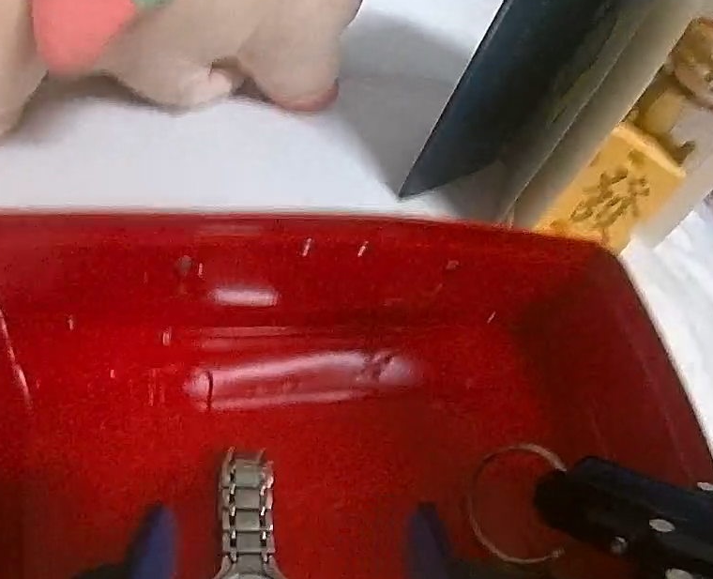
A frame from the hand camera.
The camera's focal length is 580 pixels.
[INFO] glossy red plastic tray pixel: (65,363)
